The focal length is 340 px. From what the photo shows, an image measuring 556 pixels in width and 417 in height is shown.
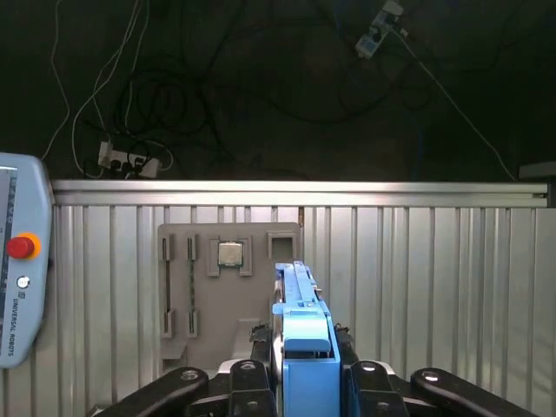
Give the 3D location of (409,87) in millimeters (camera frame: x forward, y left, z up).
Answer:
(1326, -511, 487)

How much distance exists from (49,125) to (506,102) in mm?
1794

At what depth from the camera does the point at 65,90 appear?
1312 mm

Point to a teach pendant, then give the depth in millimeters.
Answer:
[17, 261], 463 millimeters

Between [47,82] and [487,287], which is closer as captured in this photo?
[487,287]

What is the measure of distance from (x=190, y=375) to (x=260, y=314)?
1.342 feet

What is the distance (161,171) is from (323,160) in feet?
2.047

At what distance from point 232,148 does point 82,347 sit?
0.929 meters

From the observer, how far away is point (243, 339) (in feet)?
1.378

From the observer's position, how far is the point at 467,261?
20.45 inches

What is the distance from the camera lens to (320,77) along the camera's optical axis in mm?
1310

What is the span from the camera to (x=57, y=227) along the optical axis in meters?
0.500

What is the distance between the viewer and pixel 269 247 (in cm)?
47.6

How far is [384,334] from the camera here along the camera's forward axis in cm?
51.7

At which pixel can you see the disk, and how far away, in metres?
(278, 340), 0.137 metres

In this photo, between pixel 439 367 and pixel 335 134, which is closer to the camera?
pixel 439 367

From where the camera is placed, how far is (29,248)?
453 millimetres

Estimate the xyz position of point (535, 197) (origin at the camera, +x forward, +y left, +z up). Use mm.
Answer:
(522, -396, 23)

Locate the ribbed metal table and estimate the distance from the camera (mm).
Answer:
(417,287), 518 mm

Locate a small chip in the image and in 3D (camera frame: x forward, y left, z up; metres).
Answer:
[230, 254], at (0.487, 0.067, -0.059)
